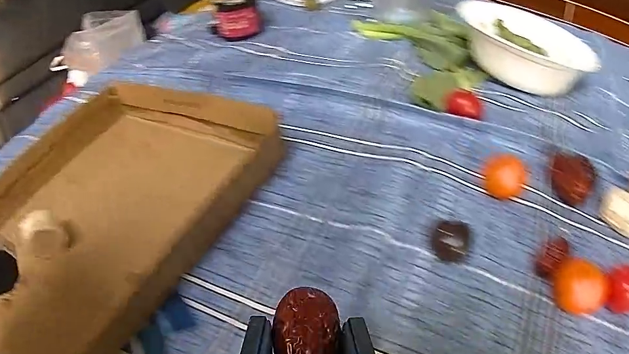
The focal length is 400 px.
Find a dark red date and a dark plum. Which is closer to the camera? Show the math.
Dark red date: pixel (306, 345), depth ≈ 11.2 cm
Dark plum: pixel (450, 240), depth ≈ 21.6 cm
Depths: 11.2 < 21.6
Closer to the camera: dark red date
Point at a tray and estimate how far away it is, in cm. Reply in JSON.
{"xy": [98, 191], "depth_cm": 29.8}
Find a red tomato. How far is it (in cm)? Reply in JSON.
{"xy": [624, 287], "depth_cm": 17.0}
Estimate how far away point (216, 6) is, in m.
0.45
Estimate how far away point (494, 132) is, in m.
0.29
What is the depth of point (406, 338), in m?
0.20
